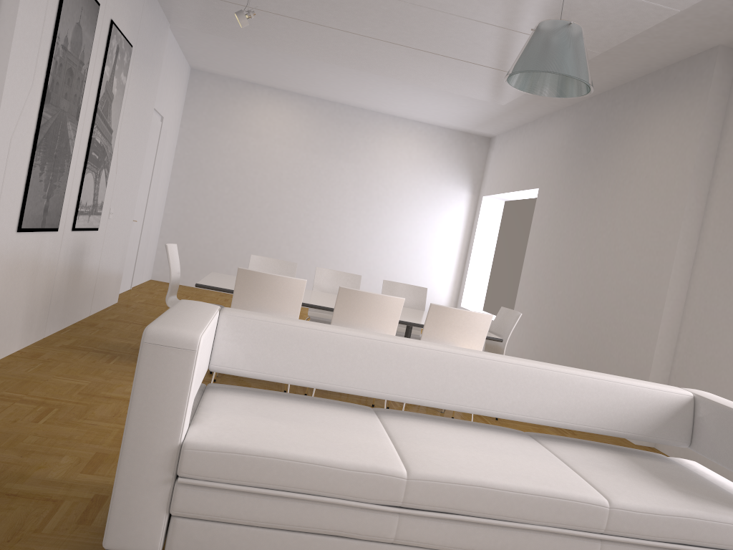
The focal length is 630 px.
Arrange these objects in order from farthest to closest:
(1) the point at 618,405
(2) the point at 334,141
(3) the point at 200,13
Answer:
(2) the point at 334,141, (3) the point at 200,13, (1) the point at 618,405

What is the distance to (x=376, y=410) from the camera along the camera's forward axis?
2860 mm

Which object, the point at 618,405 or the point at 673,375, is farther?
the point at 673,375

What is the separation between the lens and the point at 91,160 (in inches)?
213

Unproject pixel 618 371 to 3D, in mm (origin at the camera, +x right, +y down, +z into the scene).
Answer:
(2365, 1027, 5949)

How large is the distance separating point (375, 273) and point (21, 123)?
7.47m

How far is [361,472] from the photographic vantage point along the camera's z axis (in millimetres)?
2116

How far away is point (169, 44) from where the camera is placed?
8.37 meters

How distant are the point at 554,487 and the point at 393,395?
77 cm

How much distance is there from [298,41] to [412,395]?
539cm

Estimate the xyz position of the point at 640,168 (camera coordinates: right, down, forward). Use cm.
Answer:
(270, -92, 625)

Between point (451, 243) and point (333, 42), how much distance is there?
16.5 ft

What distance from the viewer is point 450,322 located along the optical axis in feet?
14.8

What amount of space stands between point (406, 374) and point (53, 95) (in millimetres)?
3180

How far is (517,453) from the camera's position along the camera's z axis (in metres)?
2.58

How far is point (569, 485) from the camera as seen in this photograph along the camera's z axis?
91.2 inches

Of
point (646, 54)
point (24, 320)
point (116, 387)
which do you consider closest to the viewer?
point (116, 387)

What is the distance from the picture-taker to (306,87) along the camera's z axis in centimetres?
1000

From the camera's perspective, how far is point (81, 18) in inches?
178

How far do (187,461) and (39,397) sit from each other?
214 centimetres

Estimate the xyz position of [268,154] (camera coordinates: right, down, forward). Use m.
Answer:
(-1.64, -1.79, 10.57)

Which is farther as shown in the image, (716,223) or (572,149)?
(572,149)

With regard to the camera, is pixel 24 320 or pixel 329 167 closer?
pixel 24 320
